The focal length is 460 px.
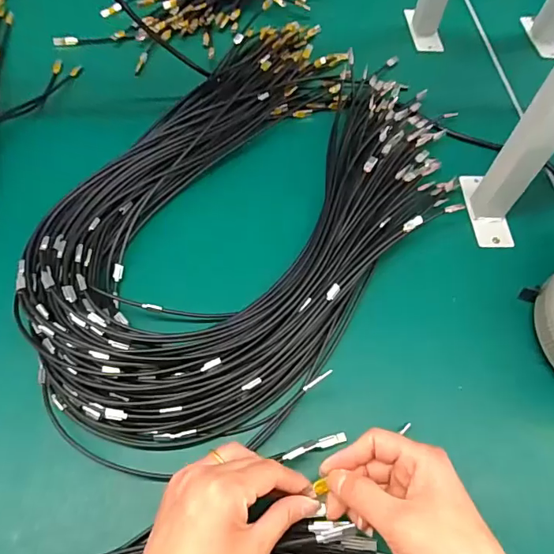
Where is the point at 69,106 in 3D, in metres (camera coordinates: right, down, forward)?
(-0.267, -0.219, 0.596)

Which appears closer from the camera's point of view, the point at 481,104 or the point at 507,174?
the point at 507,174

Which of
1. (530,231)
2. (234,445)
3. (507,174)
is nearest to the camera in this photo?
(234,445)

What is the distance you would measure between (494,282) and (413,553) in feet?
0.982

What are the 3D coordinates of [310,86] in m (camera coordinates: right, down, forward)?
(0.044, -0.250, 0.610)

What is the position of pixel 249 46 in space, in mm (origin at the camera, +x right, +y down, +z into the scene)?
(-36, -300, 607)

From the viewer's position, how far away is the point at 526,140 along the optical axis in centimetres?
40.8

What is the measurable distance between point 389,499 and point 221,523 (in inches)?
3.78

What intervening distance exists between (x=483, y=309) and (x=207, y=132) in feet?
1.116

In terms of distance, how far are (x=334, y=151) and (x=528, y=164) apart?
20.4 centimetres

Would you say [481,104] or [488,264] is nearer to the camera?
[488,264]

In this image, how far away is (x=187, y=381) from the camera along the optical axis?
0.359 m

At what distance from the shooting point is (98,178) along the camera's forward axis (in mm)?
453

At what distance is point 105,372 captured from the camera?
1.184 feet

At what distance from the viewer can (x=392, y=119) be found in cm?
55.3

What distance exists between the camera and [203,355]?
0.378 m

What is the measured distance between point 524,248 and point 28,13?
765 mm

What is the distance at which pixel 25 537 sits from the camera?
33.4 cm

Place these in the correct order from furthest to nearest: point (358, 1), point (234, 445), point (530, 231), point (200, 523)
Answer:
point (358, 1)
point (530, 231)
point (234, 445)
point (200, 523)

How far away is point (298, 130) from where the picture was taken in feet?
1.825

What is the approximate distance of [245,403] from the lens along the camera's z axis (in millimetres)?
371

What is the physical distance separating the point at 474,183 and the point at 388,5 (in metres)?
0.383
